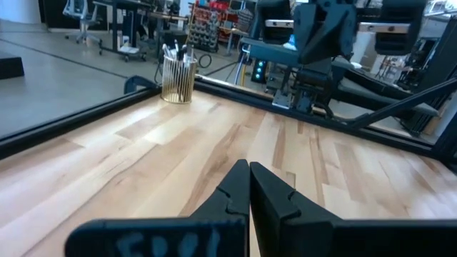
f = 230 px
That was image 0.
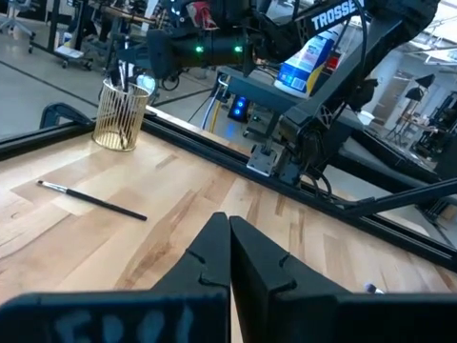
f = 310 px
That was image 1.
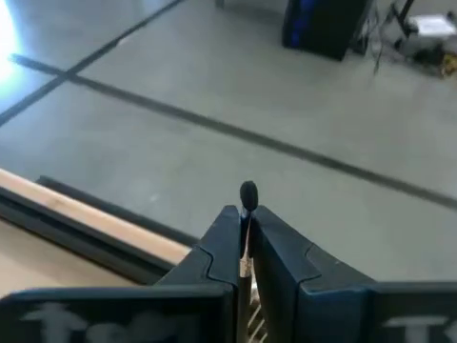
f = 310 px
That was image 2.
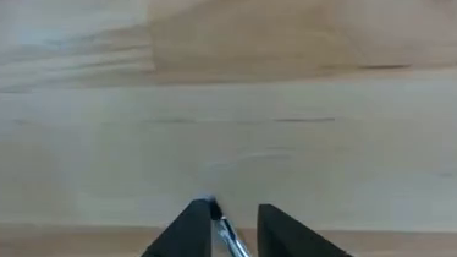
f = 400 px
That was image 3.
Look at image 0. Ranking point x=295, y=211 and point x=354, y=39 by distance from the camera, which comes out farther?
For point x=295, y=211 versus point x=354, y=39, the deeper object is point x=354, y=39.

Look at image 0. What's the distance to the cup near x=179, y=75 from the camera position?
The z-distance from the camera to the cup near x=179, y=75 is 54.4 cm.

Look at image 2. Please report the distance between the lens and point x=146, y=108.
From the lens, point x=146, y=108 is about 166.6 cm away.

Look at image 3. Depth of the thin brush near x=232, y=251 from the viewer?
The range from the camera to the thin brush near x=232, y=251 is 12.4 cm.

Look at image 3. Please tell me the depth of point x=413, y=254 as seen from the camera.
Point x=413, y=254 appears at a camera distance of 12.1 cm.

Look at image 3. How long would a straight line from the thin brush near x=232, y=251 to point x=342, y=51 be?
Straight-line distance, the thin brush near x=232, y=251 to point x=342, y=51: 6.8 cm.

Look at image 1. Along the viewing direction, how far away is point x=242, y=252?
From the lens, point x=242, y=252 is about 8.0 cm away.

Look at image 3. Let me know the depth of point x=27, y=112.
As far as I can tell, point x=27, y=112 is 11.2 cm from the camera.

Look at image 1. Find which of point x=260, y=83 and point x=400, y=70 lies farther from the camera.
Depth comparison of point x=260, y=83 and point x=400, y=70: the farther is point x=400, y=70.

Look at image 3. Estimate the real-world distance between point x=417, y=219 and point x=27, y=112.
The estimated distance from point x=27, y=112 to point x=417, y=219 is 11.7 cm.

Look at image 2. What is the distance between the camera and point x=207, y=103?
Looking through the camera, point x=207, y=103 is about 175.5 cm away.

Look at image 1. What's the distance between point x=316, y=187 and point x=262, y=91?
The straight-line distance between point x=316, y=187 and point x=262, y=91 is 37.2 cm.

